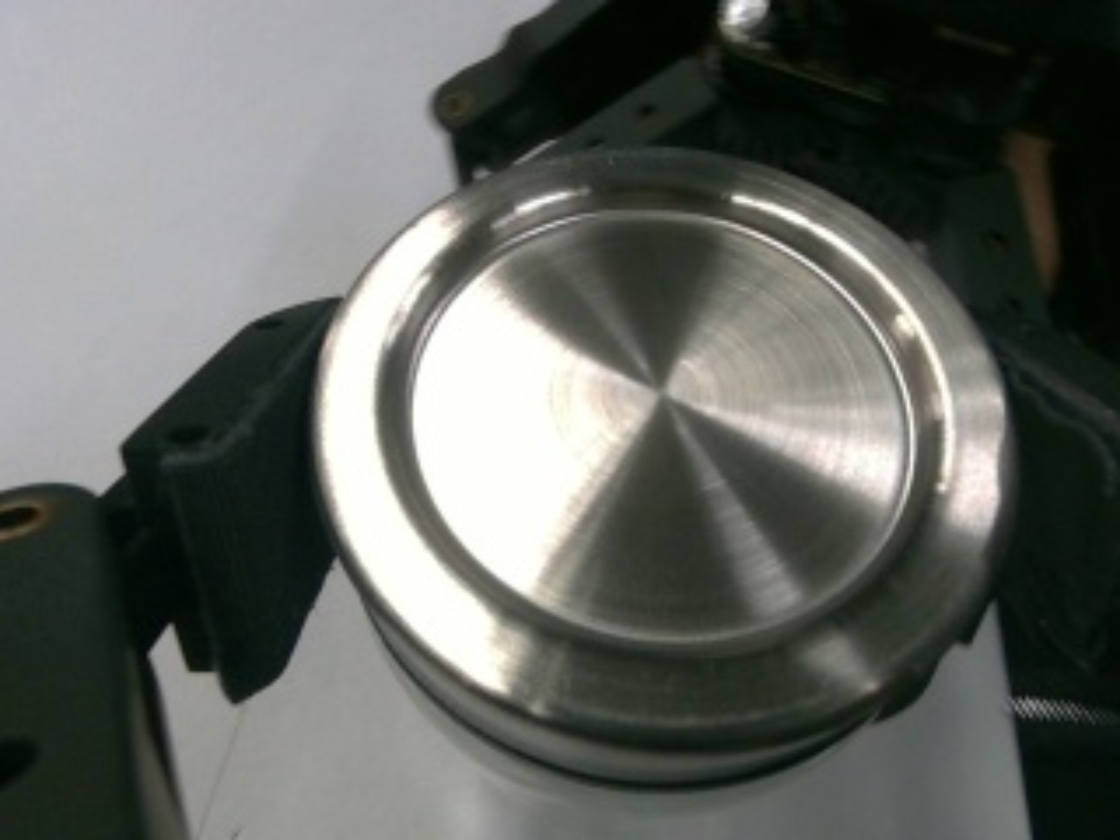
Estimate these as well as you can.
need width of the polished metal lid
7.2 centimeters
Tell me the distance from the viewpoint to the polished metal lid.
8.0 centimeters
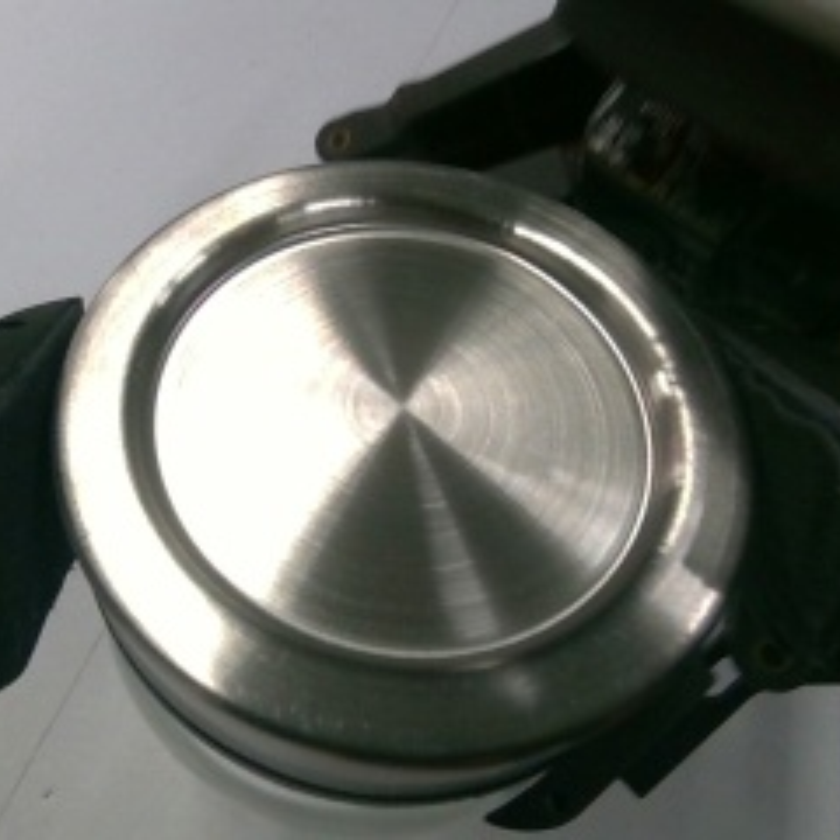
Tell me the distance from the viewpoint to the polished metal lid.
7.8 centimeters
